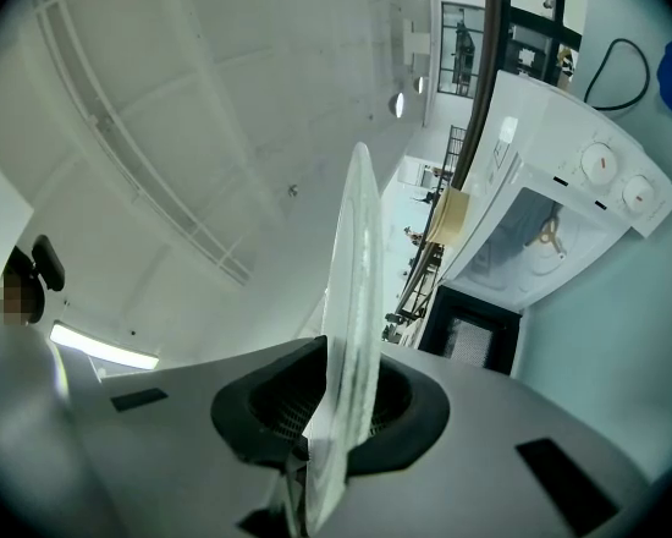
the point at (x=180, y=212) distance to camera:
169 cm.
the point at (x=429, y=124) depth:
417 cm.
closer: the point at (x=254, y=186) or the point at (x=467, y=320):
The point at (x=467, y=320).
